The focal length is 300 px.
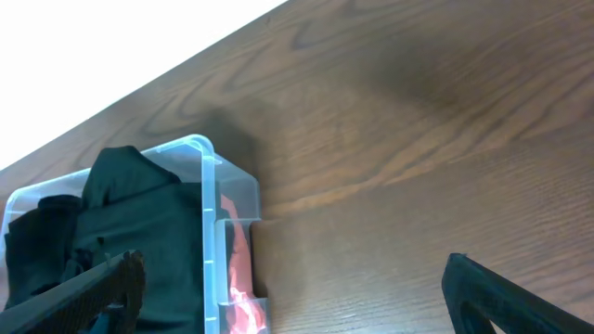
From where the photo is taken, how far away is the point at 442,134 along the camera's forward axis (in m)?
0.356

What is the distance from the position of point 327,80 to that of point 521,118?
24.0cm

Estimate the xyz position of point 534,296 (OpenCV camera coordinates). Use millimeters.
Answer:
(54, 29, 67)

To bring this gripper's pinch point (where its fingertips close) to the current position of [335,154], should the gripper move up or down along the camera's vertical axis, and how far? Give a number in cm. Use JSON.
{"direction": "up", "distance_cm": 5.0}

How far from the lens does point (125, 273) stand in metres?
0.086

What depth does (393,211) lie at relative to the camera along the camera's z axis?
0.358 metres

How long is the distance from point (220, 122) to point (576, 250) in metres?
0.473

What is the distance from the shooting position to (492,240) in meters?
0.312

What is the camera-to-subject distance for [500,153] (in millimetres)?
327

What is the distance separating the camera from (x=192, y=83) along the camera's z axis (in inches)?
21.73

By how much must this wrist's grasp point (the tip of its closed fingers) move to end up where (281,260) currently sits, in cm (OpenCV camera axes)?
(-1.7, 9.1, 30.7)

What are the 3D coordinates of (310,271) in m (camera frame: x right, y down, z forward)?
(0.021, 0.134, 0.382)

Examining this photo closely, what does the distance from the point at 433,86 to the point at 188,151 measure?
12.30 inches

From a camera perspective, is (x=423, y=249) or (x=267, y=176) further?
(x=267, y=176)

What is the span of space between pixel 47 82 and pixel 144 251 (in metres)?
0.468

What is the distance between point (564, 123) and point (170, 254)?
1.414 ft

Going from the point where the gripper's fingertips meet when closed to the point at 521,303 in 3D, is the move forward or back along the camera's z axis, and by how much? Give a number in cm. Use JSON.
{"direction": "back", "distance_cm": 3.1}

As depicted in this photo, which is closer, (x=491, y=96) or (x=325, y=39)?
(x=491, y=96)

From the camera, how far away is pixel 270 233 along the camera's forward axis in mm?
418

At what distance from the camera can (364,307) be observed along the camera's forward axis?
34.7cm

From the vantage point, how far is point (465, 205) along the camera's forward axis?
329mm

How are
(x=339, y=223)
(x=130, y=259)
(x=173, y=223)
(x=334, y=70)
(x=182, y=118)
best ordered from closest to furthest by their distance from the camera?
(x=130, y=259), (x=173, y=223), (x=339, y=223), (x=334, y=70), (x=182, y=118)

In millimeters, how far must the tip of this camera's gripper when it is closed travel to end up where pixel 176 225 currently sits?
254

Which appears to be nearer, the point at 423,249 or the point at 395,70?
the point at 423,249

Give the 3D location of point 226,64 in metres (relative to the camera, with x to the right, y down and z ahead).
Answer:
(-0.118, -0.178, 0.527)

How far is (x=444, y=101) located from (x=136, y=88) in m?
0.574

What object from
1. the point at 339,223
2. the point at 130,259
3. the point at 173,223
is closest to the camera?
the point at 130,259
